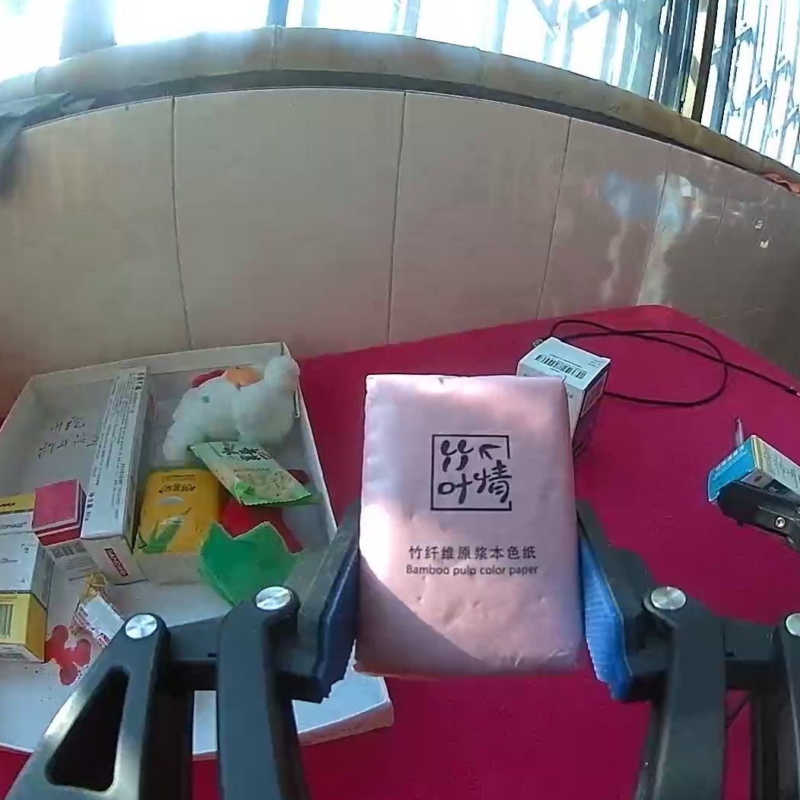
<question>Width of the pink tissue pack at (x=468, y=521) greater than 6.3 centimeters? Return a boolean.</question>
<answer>False</answer>
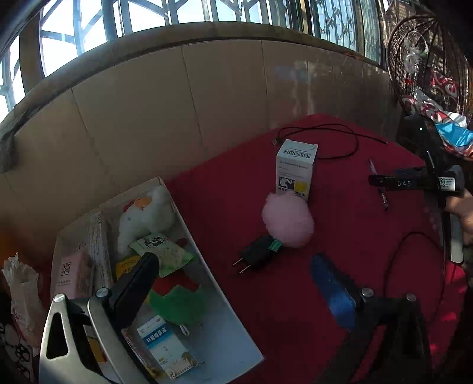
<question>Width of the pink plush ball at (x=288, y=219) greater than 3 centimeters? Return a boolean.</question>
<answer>True</answer>
